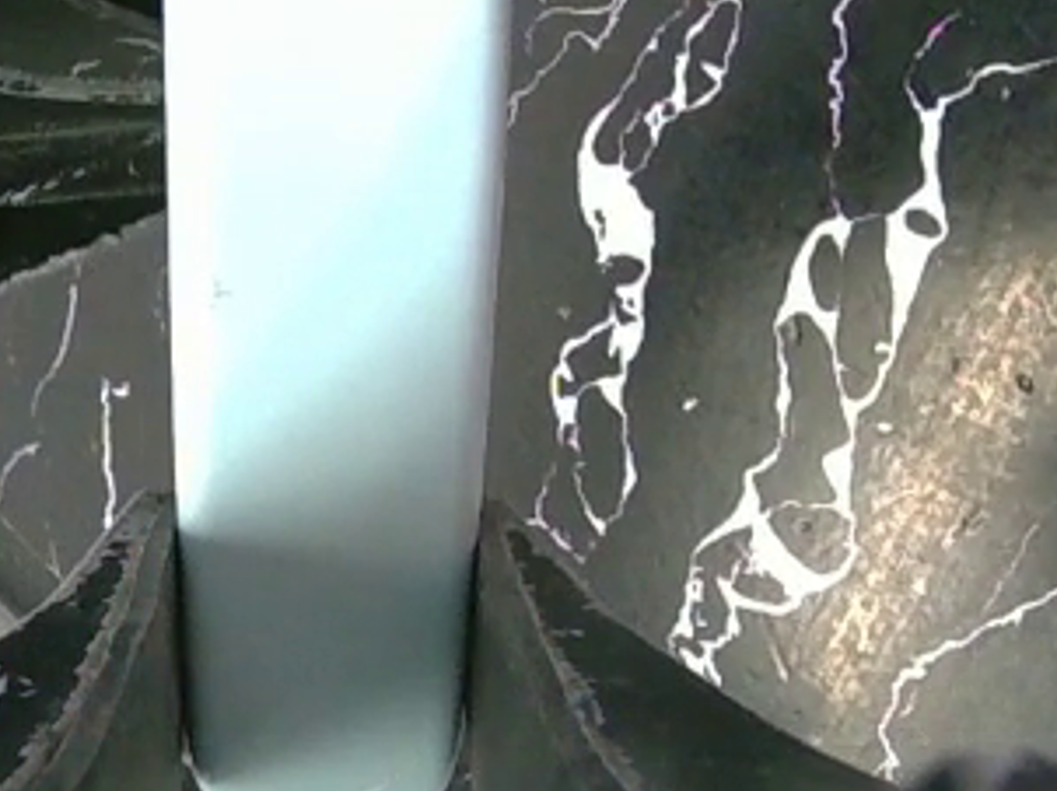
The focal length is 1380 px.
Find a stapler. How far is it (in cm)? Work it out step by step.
Pixel: (323, 208)
Edge pixels: (169, 187), (502, 187)
Apparent size = 502 - 169 = 333 px
Real size ~ 2.9 cm
Distance = focal length * real size / apparent size = 1380 * 2.9 / 333 = 12.0 cm
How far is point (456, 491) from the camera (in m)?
0.125
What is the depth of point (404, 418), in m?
0.123
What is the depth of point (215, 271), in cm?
11.9
